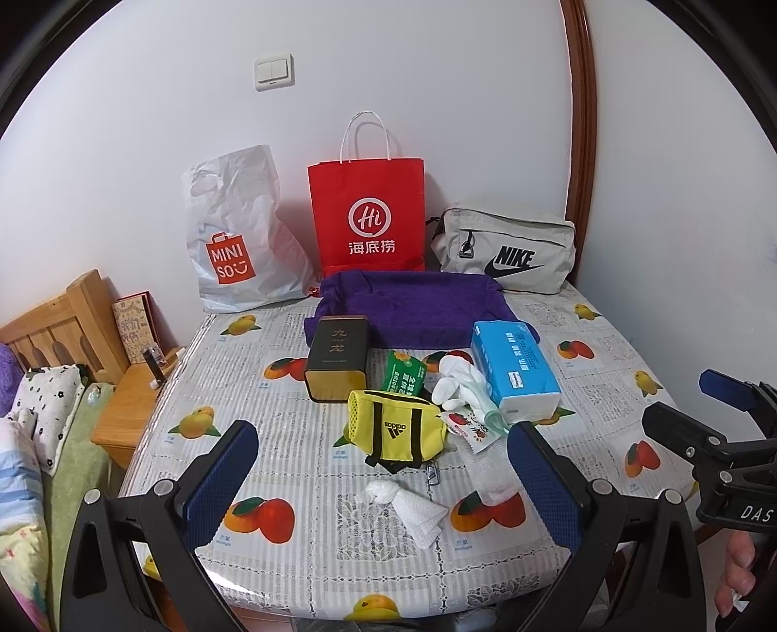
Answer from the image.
In this picture, the red paper bag located at [367, 219] is positioned, with respect to the blue tissue pack, to the left.
The knotted white cloth located at [403, 501] is offset from the blue tissue pack located at [515, 372], in the camera's directions, by 14.5 cm left, 12.8 cm down and 6.9 cm back.
the on-screen vertical direction for getting the knotted white cloth located at [403, 501] to the white gloves is up
